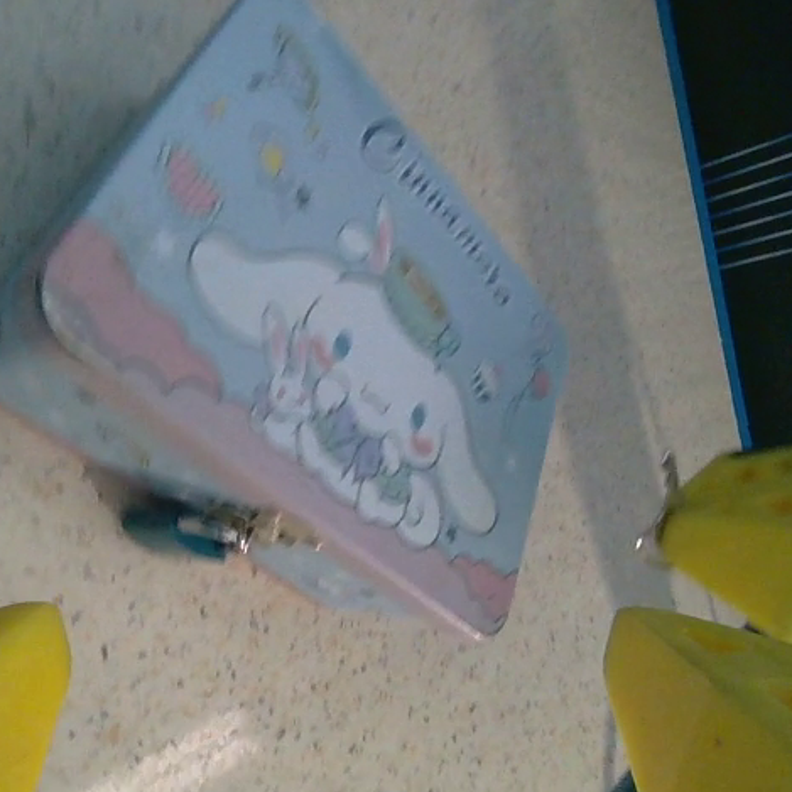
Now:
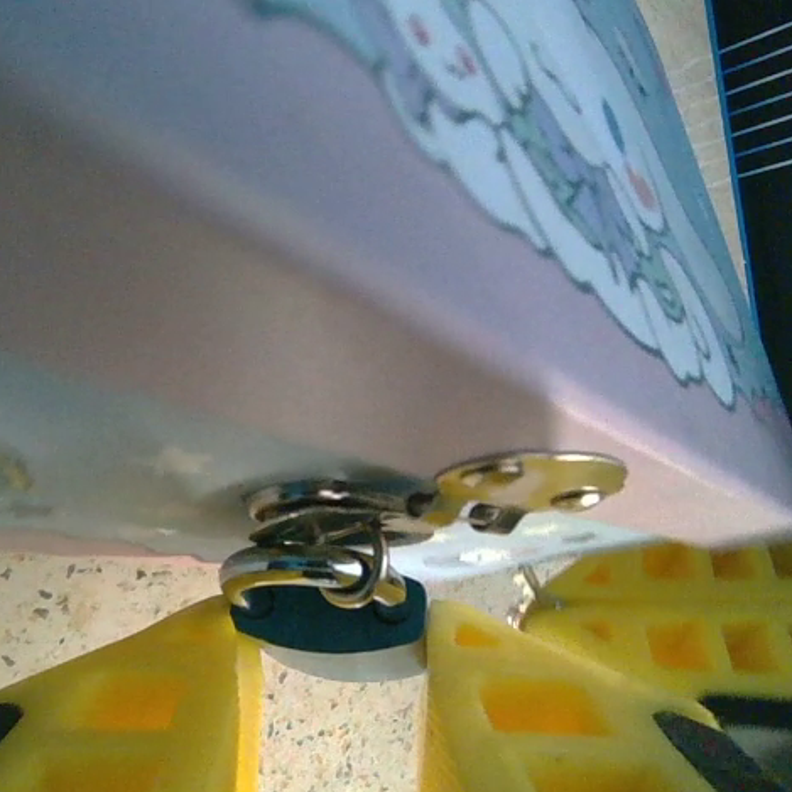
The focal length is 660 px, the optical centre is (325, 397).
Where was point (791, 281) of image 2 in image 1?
[770, 355]
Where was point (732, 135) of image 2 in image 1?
[712, 233]
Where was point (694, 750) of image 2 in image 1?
on the gripper
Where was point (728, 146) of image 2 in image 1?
[711, 243]
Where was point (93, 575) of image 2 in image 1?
hidden
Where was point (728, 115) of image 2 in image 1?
[711, 218]
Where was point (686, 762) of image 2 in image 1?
on the gripper
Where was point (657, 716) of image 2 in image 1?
on the gripper
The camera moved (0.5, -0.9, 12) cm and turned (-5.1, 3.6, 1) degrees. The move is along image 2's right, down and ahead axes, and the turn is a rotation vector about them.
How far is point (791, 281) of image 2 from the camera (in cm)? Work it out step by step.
Match in image 1: (770, 355)
Lens distortion: small
Without the rotation = (770, 355) rotated by (5.1, -3.6, -1) degrees = (715, 291)
Disparity in x = 715 - 791 = -76 px
Pixels from centre = 715 - 325 = 390 px
Depth = (focal length · move right - pixels from centre · move ahead) / disparity = (660 · 0.5 - 390 · 12) / (-76) = (330 - 4680) / (-76) = -4350 / (-76) = 57.2 cm
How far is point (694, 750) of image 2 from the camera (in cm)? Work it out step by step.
Match in image 1: it moves with the camera, so can't triangulate
Depth by eye ≈ 5.6 cm
